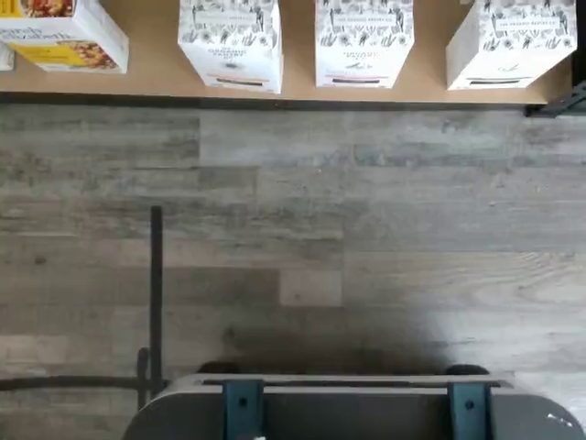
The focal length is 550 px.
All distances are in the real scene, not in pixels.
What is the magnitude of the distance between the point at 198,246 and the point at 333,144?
0.287 meters

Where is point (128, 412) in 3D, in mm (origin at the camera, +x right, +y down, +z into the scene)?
(-286, 303, 923)

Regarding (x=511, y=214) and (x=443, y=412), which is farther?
(x=511, y=214)

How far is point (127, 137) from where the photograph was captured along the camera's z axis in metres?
0.946

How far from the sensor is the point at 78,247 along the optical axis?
36.99 inches

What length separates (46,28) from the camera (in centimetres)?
70.5

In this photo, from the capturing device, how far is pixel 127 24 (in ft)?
2.888

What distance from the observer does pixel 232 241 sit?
0.933 meters

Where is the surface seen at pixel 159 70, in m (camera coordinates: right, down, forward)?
(-0.223, -0.252, 0.876)

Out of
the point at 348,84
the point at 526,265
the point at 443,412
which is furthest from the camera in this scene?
the point at 526,265

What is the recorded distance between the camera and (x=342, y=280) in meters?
0.924

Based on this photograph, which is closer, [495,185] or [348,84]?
[348,84]

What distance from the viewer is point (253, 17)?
0.683m

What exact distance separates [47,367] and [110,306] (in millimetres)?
145

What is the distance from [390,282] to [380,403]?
35.2 cm

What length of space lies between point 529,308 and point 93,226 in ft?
2.431

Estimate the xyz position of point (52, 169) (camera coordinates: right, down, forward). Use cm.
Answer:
(-42.3, -10.4, 94.7)

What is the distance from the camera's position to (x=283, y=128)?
94.1 centimetres

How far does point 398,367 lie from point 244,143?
455 millimetres

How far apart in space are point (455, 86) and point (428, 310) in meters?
0.359

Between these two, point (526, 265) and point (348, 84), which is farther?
point (526, 265)

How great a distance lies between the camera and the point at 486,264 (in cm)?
92.0

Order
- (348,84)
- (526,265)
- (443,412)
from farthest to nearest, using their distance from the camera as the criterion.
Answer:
(526,265) > (348,84) > (443,412)
